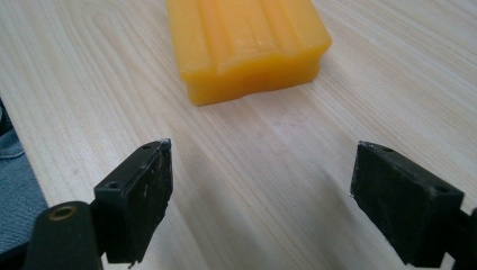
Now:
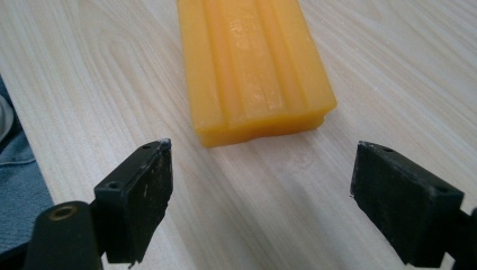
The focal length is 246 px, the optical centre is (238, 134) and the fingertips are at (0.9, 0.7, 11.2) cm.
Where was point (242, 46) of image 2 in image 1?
out of view
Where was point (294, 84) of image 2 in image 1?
[282, 20]
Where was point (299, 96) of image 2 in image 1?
[290, 34]
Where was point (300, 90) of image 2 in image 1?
[290, 27]
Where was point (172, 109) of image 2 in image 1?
[160, 72]
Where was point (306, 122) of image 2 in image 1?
[301, 68]
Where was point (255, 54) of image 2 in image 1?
out of view
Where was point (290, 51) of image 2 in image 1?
out of view
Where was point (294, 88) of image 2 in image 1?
[283, 25]
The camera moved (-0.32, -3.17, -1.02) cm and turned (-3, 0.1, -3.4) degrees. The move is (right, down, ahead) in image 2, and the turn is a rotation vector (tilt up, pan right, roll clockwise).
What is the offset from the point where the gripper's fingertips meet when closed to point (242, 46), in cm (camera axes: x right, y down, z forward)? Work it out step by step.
Match in image 1: out of view, so can't triangulate
Estimated depth ≈ 13.3 cm
Right of the camera = (x - centre x) * depth / focal length = (242 - 238) * 13.3 / 246 = 0.2 cm
Down from the camera = (y - centre y) * depth / focal length = (46 - 134) * 13.3 / 246 = -4.8 cm
Offset = (right, down, depth) - fingertips = (0.2, -4.8, 13.3) - (0.9, 0.7, 11.2) = (-0.7, -5.5, 2.1) cm
Would closing now pinch that exact spot? no
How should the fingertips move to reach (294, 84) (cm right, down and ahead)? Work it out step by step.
Match in image 1: (282, 20)
Lens distortion: small
With the camera's turn undone = (282, 20) rotated by (3, -0.1, 3.4) degrees = (290, 7)
Parallax in y = 7 - 84 = -77 px
Pixels from centre = 7 - 134 = -127 px
Depth = (focal length * move down - pixels from centre * move ahead) / parallax = (246 * (-3.17) - (-127) * (-1.02)) / (-77) = (-779.82 - 129.54) / (-77) = -909.36 / (-77) = 11.8 cm
Right of the camera = (x - centre x) * depth / focal length = (294 - 238) * 11.8 / 246 = 2.7 cm
Down from the camera = (y - centre y) * depth / focal length = (84 - 134) * 11.8 / 246 = -2.4 cm
Offset = (right, down, depth) - fingertips = (2.7, -2.4, 11.8) - (0.9, 0.7, 11.2) = (1.8, -3.1, 0.6) cm
Would closing now pinch that exact spot? no
